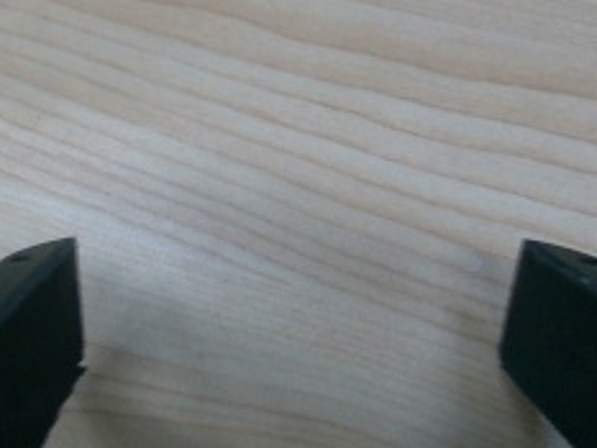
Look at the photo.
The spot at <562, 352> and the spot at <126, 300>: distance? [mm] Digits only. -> 76
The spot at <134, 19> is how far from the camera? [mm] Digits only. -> 152
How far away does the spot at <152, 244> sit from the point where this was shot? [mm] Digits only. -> 115
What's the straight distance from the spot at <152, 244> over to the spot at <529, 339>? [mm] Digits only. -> 72
